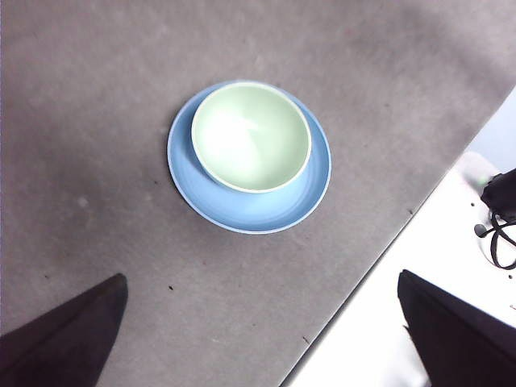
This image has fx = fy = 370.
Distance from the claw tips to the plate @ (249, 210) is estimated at 32 cm.
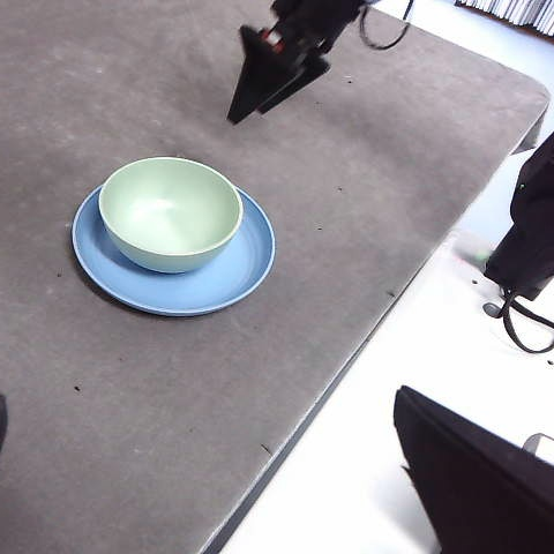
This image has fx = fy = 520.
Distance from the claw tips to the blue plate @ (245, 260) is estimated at 41 cm.
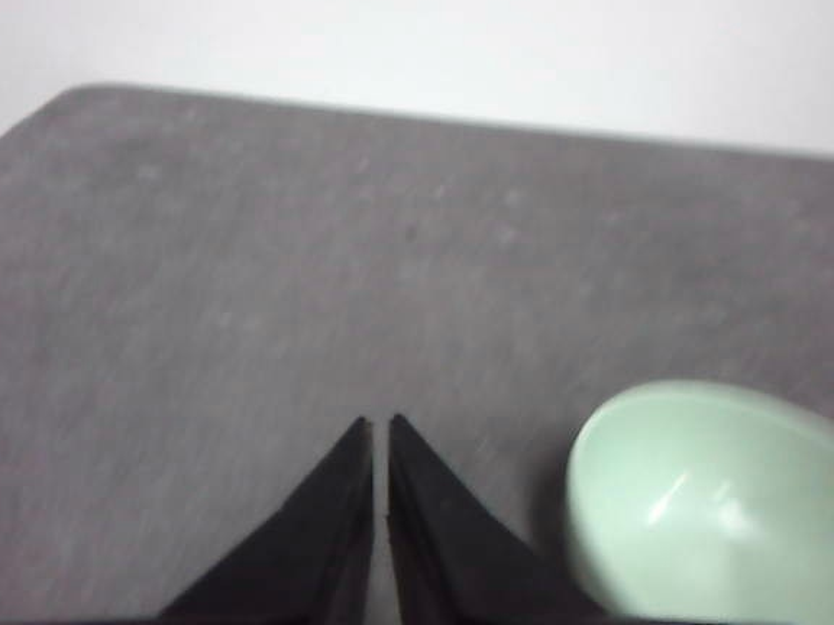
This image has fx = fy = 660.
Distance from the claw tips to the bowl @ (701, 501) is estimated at 22 cm.
